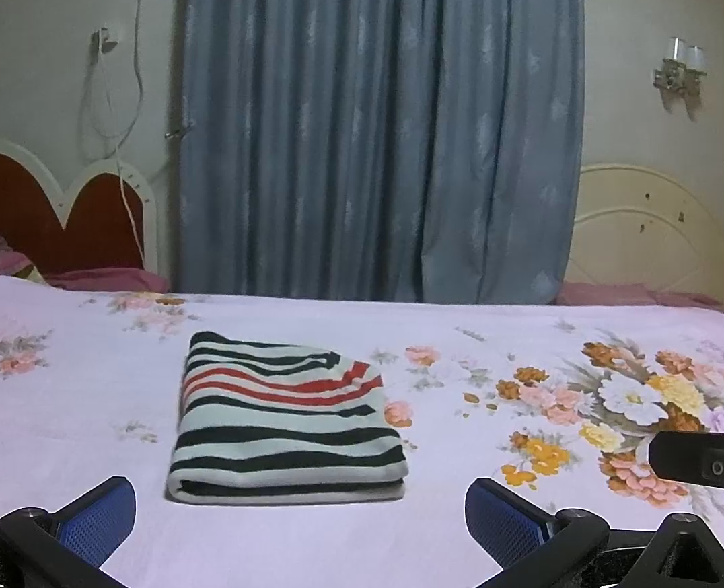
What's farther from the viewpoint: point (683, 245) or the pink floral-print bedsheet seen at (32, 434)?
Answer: point (683, 245)
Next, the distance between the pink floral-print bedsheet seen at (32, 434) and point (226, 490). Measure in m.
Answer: ~0.27 m
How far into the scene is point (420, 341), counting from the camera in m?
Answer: ~0.88 m
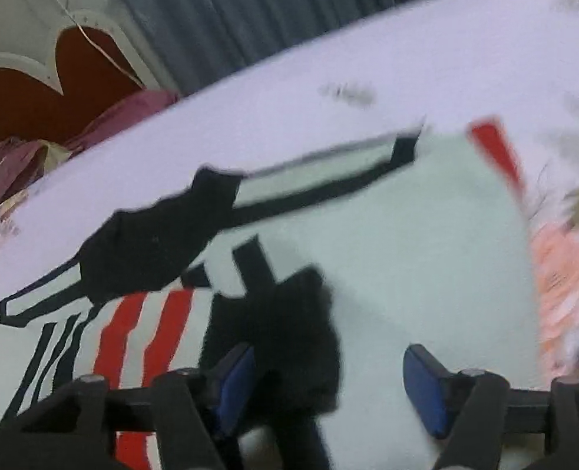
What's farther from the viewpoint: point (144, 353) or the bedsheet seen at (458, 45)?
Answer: the bedsheet seen at (458, 45)
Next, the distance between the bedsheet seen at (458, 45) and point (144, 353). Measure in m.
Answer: ~0.32 m
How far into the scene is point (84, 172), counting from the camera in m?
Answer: ~0.50 m
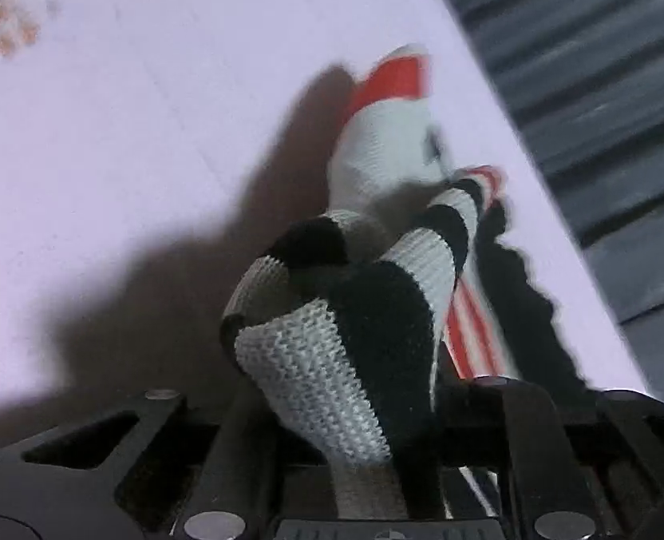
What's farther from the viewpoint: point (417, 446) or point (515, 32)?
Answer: point (515, 32)
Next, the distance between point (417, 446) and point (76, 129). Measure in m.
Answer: ~0.10 m
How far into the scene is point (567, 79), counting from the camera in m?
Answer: ~1.39 m
